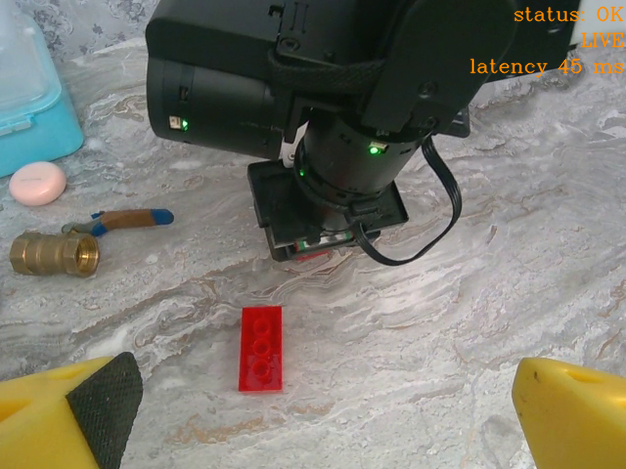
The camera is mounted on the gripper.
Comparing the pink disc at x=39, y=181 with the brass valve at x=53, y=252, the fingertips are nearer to the brass valve.
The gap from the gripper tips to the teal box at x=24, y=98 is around 16.0 inches.
